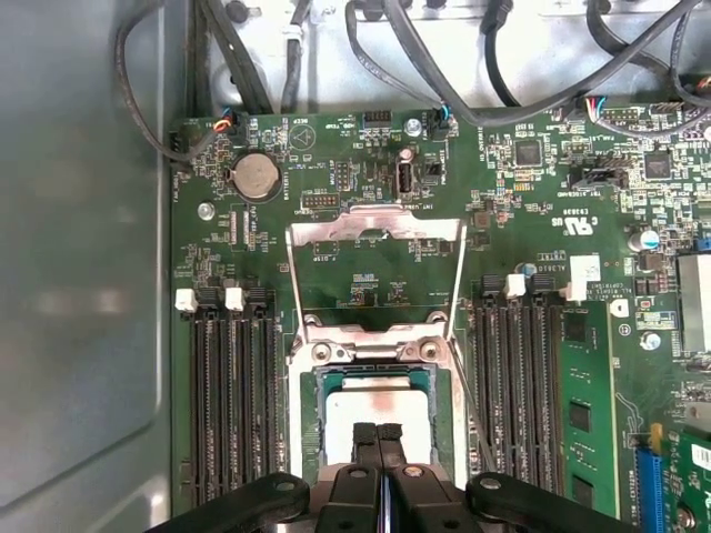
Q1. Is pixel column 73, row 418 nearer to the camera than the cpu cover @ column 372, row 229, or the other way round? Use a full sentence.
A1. Depth-wise, of the cpu cover @ column 372, row 229 and pixel column 73, row 418, the nearer is pixel column 73, row 418.

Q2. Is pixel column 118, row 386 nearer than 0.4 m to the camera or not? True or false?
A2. True.

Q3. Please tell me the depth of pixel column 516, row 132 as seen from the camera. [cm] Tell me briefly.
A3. Pixel column 516, row 132 sits 19.9 cm from the camera.

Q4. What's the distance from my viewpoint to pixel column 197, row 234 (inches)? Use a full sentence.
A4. In camera coordinates, pixel column 197, row 234 has a depth of 7.8 in.

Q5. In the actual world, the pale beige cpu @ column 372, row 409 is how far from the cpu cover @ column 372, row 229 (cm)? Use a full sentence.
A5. distance from the pale beige cpu @ column 372, row 409 to the cpu cover @ column 372, row 229 is roughly 7.6 cm

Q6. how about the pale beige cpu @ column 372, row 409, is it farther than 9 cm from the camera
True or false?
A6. True.

